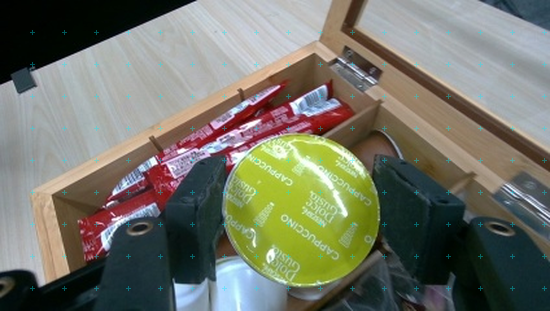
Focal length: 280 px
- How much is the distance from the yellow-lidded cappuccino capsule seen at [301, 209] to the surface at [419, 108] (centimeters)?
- 13.5 cm
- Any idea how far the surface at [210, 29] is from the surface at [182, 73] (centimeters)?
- 8.7 cm
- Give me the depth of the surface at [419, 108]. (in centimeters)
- 17.8 cm
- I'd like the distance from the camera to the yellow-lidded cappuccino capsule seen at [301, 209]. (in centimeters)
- 8.4 cm
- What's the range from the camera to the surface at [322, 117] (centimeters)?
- 19.9 cm
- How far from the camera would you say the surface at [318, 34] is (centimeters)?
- 35.0 cm
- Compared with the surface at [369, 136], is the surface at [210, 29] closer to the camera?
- no
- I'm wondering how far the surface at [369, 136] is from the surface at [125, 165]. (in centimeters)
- 16.9 cm
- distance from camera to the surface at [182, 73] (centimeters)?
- 33.4 cm
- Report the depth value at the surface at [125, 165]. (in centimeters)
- 18.8 cm
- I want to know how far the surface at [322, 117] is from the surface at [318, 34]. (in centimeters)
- 19.7 cm
